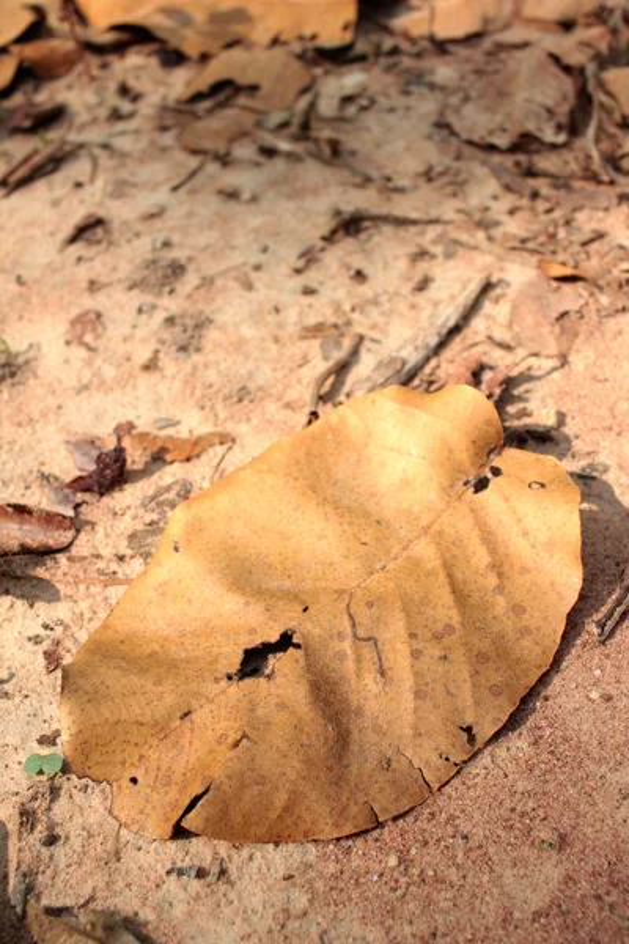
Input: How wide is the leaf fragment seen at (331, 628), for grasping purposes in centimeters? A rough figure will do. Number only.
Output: 9
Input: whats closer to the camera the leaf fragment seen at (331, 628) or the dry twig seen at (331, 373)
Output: leaf fragment
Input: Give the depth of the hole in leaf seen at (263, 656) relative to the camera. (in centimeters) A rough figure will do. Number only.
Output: 34
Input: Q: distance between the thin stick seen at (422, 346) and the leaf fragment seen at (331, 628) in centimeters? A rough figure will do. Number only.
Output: 13
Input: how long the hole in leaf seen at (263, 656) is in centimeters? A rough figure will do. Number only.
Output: 2
